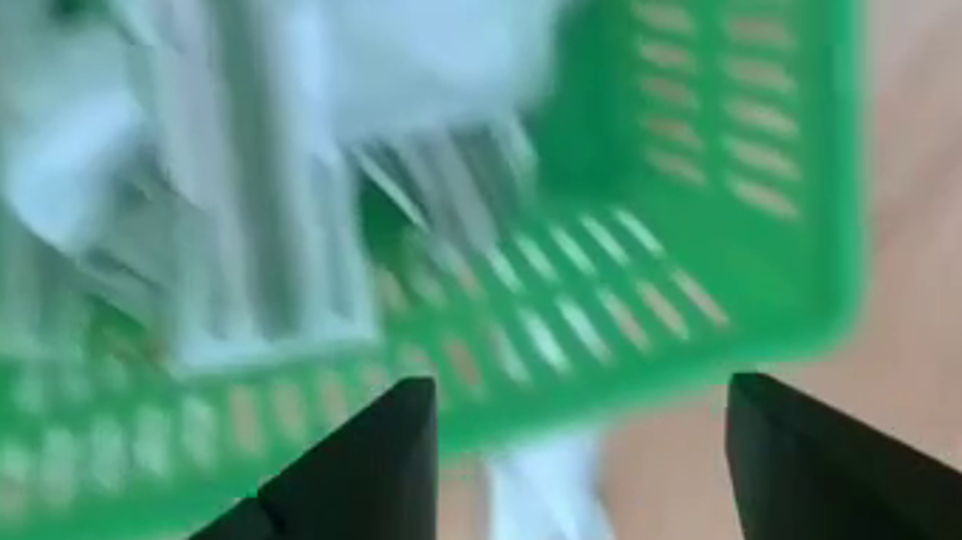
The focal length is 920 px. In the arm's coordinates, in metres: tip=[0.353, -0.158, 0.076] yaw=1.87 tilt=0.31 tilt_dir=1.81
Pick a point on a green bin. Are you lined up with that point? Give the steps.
Green bin: pixel (739, 69)
Spot straight below the gripper: (444, 236)
Error right in the image ≈ 0.045 m
Error up in the image ≈ 0.031 m
Image right, in the arm's axes = (cos(yaw), sin(yaw)) = (cos(1.87), sin(1.87)) = (-0.295, 0.956)
Image up, in the arm's axes = (-sin(yaw), cos(yaw)) = (-0.956, -0.295)
Move = error right × image right + error up × image up = 0.045 × (-0.295, 0.956) + 0.031 × (-0.956, -0.295) = (-0.043, 0.034) m
New position = tip + move = (0.353, -0.158) + (-0.043, 0.034) = (0.310, -0.124) m
Length of the move = √((-0.043)² + 0.034²) = 0.055 m
Lined up (within 0.02 m)? 0.055 ≥ 0.02, so no
